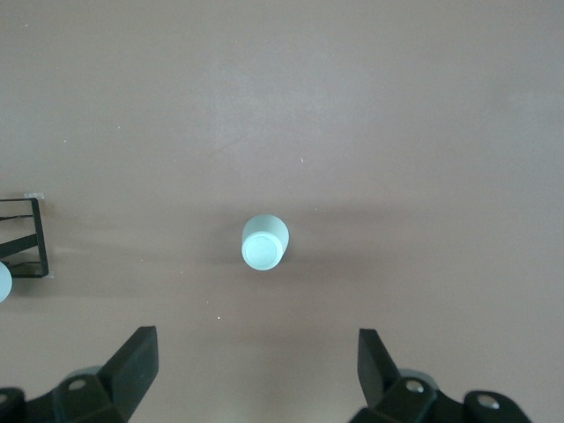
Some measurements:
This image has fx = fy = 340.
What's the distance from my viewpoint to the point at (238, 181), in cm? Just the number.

53.6

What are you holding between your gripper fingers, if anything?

nothing

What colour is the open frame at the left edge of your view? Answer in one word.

black

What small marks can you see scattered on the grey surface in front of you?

tiny white specks

